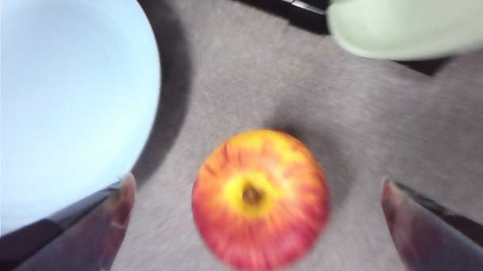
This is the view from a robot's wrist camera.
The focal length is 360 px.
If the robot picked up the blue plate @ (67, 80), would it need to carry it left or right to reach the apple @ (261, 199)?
right
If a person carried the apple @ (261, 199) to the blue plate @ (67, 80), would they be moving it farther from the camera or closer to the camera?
farther
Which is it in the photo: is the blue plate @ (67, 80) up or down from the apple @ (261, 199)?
up
